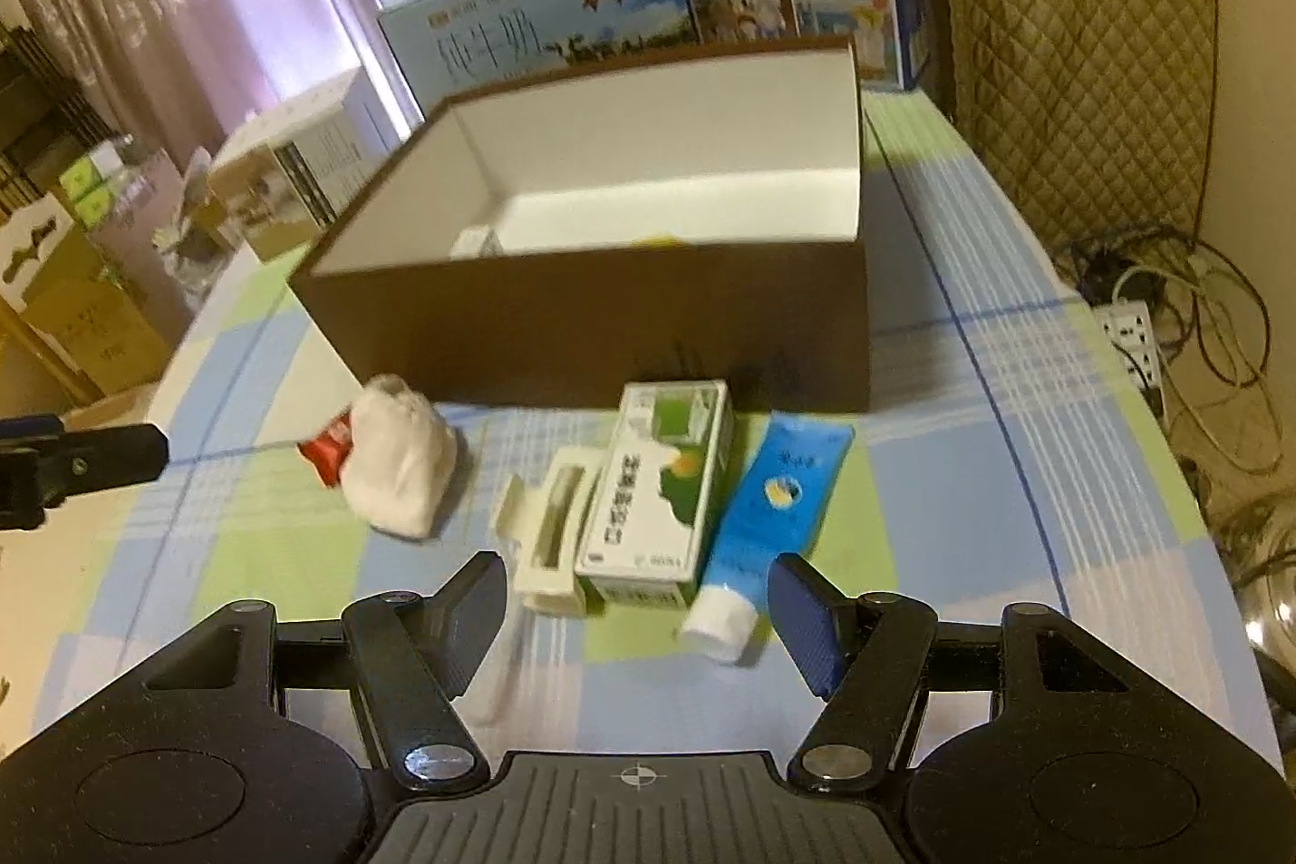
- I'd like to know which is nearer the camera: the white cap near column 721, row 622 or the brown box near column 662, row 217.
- The white cap is nearer.
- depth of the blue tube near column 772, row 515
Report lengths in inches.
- Somewhere near 12.3 inches.
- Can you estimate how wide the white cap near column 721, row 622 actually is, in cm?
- The white cap near column 721, row 622: about 2.8 centimeters.
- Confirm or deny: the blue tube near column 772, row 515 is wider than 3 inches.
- No.
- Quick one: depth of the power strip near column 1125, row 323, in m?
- Around 0.585 meters.
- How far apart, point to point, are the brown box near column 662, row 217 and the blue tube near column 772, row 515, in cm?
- That's roughly 28.2 centimeters.
